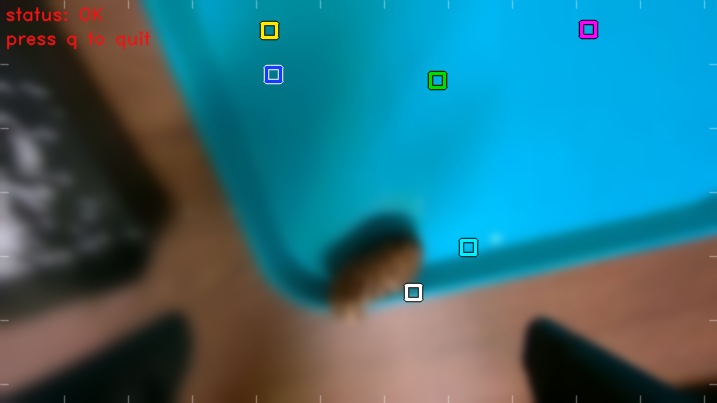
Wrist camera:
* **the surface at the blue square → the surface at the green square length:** 8.0 cm
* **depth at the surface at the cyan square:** 22.6 cm
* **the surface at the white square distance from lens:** 22.2 cm
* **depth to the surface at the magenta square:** 17.3 cm
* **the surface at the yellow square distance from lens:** 16.7 cm
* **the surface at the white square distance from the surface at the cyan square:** 4.4 cm
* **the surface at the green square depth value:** 18.0 cm
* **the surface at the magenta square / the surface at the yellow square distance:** 15.2 cm
